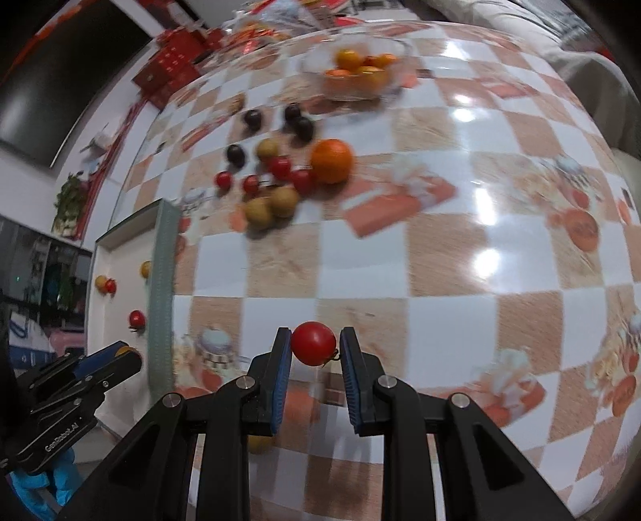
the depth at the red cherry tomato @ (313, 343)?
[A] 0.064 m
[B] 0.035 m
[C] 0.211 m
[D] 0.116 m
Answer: [D]
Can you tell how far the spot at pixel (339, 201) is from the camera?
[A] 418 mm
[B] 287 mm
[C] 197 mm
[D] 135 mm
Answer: [C]
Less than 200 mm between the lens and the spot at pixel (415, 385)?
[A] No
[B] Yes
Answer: [B]
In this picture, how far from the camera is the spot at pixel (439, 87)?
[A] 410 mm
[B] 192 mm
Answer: [B]
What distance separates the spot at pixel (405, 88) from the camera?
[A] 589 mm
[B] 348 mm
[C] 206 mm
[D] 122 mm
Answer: [C]
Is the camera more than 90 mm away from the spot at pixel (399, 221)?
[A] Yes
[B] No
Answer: [A]
